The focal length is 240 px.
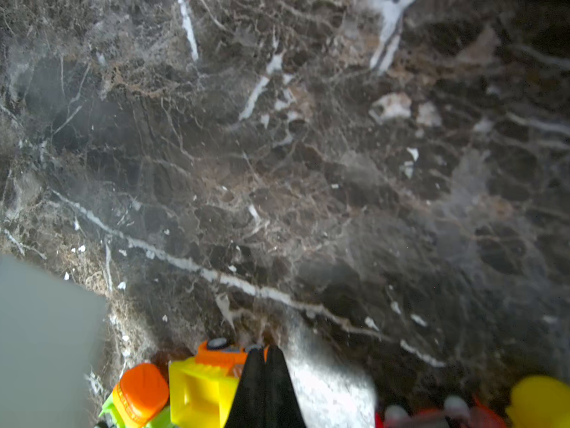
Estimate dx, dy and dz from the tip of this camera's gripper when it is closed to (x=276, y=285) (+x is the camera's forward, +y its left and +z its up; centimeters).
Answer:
(3.7, -0.4, 1.6)

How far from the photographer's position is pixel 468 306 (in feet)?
0.34

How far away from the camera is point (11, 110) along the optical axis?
22.7 centimetres

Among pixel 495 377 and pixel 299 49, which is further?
pixel 299 49

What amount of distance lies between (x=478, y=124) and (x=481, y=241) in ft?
0.15

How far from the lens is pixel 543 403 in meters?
0.09

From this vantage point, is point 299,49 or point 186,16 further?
point 186,16

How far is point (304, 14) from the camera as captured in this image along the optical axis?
133 millimetres

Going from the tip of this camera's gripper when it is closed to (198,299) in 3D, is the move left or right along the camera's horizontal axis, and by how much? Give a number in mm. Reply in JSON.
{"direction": "left", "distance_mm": 45}

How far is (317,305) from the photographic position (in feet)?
0.40

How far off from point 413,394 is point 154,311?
0.502 ft

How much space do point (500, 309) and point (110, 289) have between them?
22.8 centimetres

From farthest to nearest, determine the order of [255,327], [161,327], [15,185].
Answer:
[15,185] → [161,327] → [255,327]

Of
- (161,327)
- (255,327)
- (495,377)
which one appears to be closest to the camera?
(495,377)

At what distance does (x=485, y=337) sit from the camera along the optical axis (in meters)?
0.10

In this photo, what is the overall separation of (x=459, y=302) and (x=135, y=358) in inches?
7.73

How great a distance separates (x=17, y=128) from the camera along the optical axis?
8.74 inches

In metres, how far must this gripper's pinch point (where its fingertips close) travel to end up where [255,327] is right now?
0.04

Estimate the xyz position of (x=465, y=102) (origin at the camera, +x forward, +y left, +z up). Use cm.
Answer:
(11.0, -7.5, 4.3)

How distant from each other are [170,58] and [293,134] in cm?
10.8

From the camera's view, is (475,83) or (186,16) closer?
(475,83)

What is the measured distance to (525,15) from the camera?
0.346ft

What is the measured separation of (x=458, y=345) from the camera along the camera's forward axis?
0.10 meters

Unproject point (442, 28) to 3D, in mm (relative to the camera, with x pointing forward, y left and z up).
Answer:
(114, -68, 75)

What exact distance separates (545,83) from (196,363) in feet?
0.61

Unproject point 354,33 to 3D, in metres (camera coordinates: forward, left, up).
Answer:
(0.125, -0.033, 0.083)

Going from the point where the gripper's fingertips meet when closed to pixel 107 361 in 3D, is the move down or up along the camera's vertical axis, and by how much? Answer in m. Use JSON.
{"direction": "down", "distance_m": 0.052}
